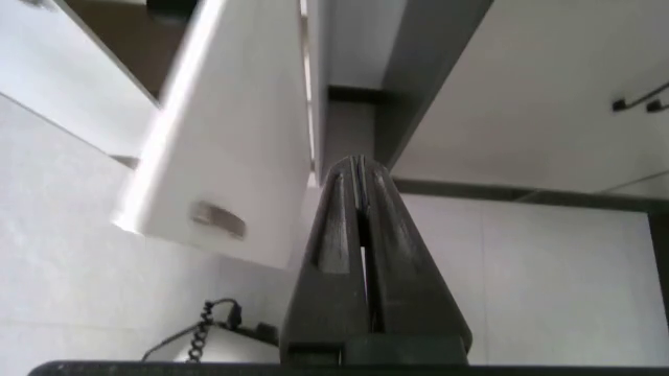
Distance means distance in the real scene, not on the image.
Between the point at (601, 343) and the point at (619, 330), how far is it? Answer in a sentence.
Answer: A straight line from the point at (619, 330) to the point at (601, 343) would be 7.0 centimetres long.
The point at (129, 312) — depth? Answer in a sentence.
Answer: From the viewpoint of this photo, the point at (129, 312) is 100.2 centimetres away.
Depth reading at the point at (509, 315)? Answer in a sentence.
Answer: Along the camera's viewing axis, the point at (509, 315) is 106.6 centimetres out.
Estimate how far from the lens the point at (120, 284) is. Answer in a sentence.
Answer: The point at (120, 284) has a depth from the camera of 101.8 centimetres.
